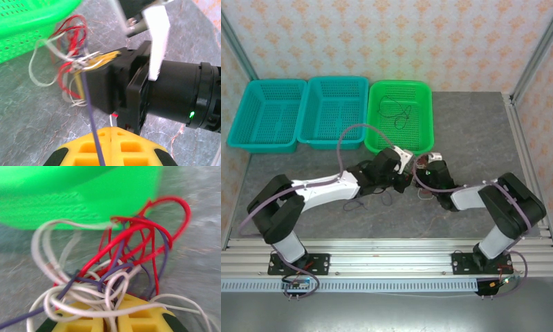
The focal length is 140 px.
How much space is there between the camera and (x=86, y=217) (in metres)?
0.106

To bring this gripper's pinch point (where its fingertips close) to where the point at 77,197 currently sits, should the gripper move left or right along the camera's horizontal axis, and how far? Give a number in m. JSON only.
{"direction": "left", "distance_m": 0.021}

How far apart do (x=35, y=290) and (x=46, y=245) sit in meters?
0.054

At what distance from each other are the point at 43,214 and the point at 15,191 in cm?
6.3

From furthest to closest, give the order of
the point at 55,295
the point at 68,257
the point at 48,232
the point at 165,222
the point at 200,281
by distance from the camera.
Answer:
the point at 48,232, the point at 68,257, the point at 165,222, the point at 200,281, the point at 55,295

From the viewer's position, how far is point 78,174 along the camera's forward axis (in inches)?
1.72

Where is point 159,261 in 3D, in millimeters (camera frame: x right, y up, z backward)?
(40, -12, -115)

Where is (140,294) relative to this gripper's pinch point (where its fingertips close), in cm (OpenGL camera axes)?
(2.2, -0.3, -1.6)

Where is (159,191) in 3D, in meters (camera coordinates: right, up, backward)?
(0.052, 0.060, -0.145)

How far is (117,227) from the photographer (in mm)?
128

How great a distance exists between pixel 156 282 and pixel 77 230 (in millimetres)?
107

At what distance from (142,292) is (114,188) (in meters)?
0.081

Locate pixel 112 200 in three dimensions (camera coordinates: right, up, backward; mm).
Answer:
(0, 29, -83)

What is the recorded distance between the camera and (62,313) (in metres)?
0.062

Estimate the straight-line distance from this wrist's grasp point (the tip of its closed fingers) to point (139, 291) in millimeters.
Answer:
28

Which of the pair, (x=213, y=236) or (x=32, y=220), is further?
(x=32, y=220)

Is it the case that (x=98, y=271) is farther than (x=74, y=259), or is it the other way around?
(x=74, y=259)

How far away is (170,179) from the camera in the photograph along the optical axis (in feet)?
0.482

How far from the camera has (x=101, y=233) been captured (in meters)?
0.148

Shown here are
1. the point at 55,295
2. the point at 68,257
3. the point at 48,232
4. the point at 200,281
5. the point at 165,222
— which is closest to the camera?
the point at 55,295

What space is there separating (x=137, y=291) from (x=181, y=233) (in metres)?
0.062

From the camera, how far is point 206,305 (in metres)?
0.092

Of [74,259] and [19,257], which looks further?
[19,257]

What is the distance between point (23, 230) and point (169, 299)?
21.1 centimetres

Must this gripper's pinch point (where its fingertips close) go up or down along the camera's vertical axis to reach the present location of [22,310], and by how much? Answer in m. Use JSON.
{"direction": "down", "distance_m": 0.031}

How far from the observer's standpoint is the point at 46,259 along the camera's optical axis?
15.9 cm

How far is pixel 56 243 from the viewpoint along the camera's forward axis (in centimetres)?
16.5
